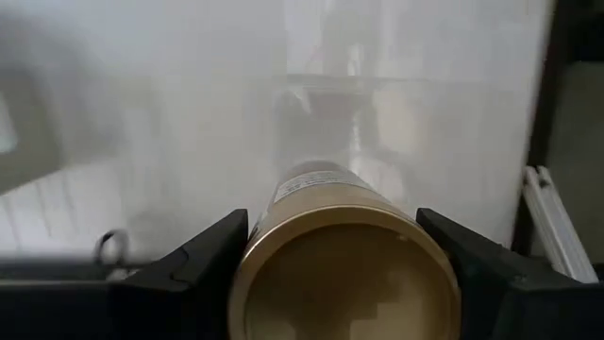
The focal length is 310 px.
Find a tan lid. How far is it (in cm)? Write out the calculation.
Location: (344, 284)
Opposite edges: (245, 250), (441, 250)
Size in the image = 441 − 245 = 196 px
Real size ≈ 4.7 cm
Distance = focal length × real size / size in the image = 310 × 4.7 / 196 = 7.4 cm
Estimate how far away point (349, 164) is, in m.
0.319
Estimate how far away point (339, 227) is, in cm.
7.2
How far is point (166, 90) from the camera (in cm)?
30.5
